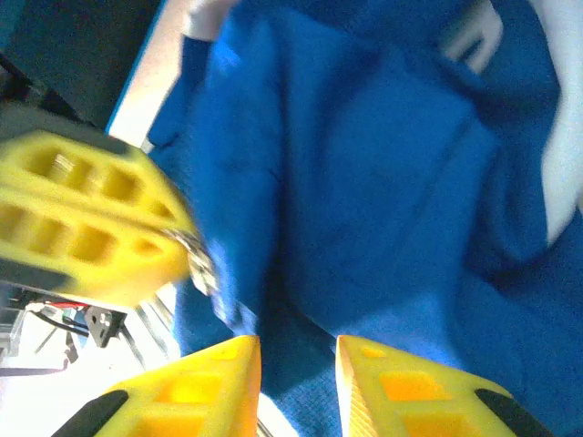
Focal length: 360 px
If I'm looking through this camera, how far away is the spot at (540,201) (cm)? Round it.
12 cm

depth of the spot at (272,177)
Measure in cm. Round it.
13 cm

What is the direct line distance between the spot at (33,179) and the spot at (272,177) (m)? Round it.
0.07 m

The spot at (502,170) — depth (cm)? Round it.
12 cm

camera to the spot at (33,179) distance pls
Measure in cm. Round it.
10 cm

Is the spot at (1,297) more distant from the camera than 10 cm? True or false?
true

